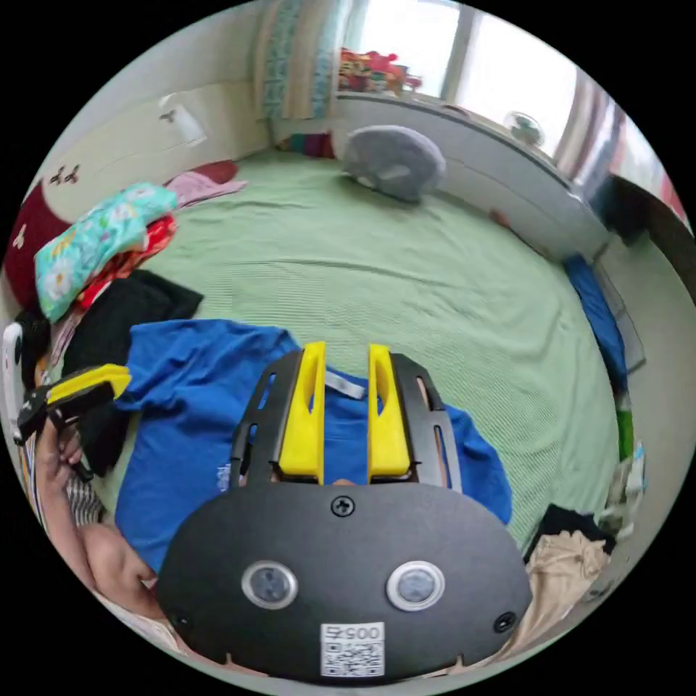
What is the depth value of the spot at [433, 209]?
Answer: approx. 619mm
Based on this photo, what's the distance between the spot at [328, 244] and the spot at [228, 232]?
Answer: approx. 272mm
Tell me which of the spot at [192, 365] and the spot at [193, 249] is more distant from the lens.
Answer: the spot at [193, 249]
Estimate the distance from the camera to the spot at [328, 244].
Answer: approx. 399mm
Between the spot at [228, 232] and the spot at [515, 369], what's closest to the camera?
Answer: the spot at [515, 369]
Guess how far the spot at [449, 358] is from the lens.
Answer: approx. 291mm
